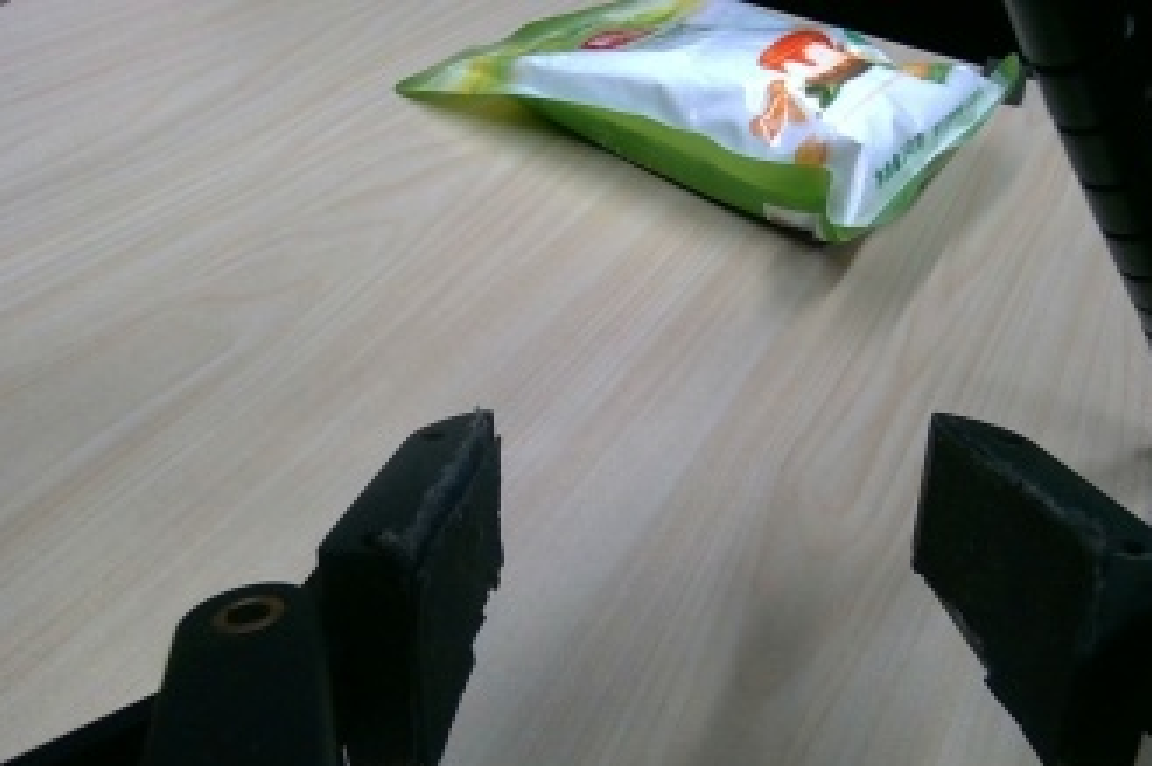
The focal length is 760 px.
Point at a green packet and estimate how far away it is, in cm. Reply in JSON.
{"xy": [751, 99], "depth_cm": 24.2}
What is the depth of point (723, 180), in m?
0.251
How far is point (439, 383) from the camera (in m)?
0.201
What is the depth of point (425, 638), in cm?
7.2
